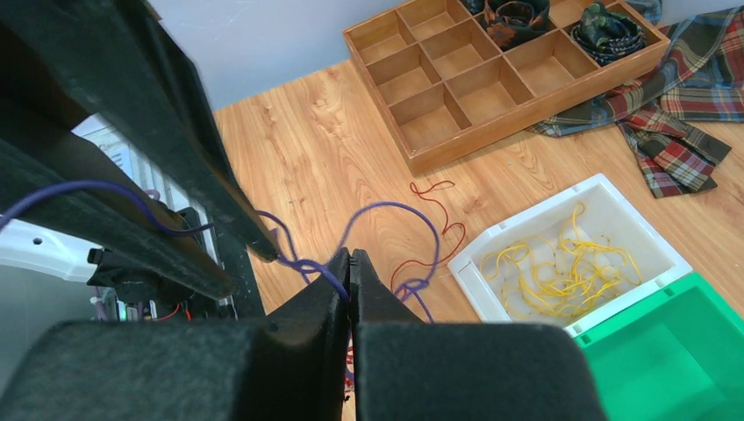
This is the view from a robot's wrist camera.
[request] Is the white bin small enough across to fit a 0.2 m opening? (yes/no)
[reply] Yes
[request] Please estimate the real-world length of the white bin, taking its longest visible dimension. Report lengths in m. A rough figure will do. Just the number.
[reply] 0.19
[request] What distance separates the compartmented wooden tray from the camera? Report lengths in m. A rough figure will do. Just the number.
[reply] 0.52
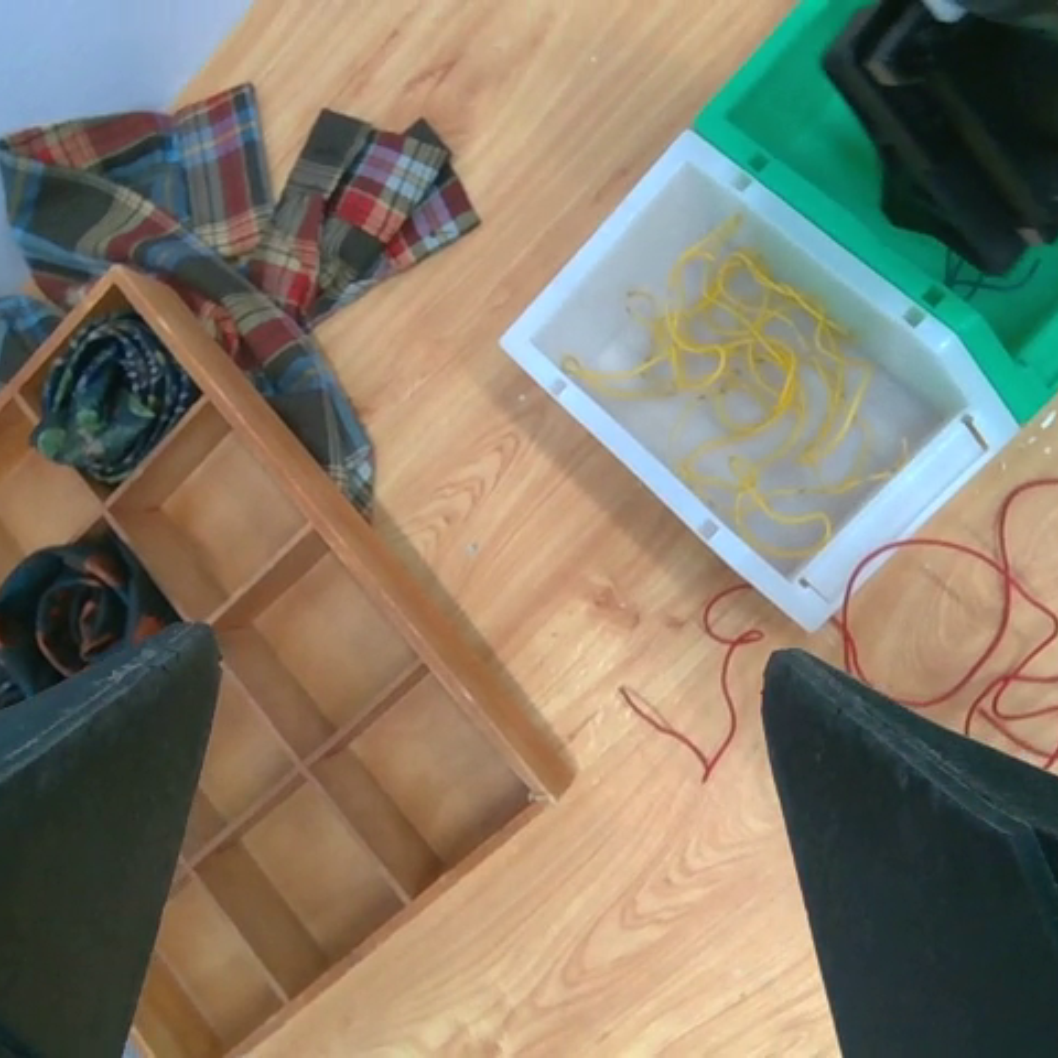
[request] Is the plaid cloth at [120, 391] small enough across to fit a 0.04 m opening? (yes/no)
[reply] No
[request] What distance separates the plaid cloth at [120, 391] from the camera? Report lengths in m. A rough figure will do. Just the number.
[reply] 0.47
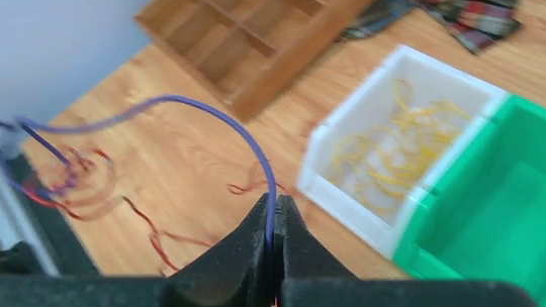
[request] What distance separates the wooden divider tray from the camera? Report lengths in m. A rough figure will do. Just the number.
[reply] 0.57
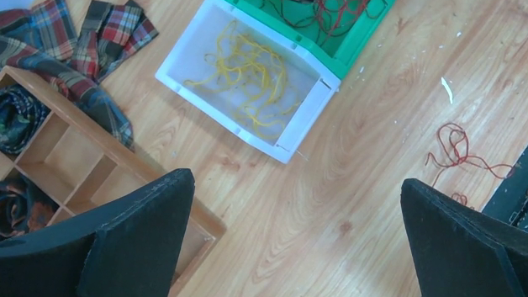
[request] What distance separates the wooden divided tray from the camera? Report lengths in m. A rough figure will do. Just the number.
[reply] 0.49
